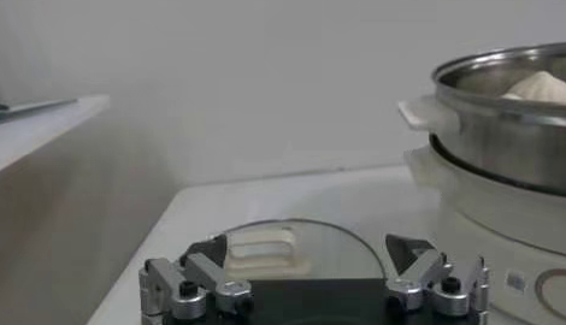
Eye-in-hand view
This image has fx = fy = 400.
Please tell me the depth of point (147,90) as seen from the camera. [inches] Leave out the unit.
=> 28.2
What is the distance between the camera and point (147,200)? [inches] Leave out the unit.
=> 31.5
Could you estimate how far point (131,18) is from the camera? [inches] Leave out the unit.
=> 26.3
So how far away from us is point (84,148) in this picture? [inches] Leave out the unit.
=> 30.1
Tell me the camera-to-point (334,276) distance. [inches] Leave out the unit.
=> 18.8
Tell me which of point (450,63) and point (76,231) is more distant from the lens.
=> point (76,231)
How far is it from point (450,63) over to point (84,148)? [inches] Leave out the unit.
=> 26.0
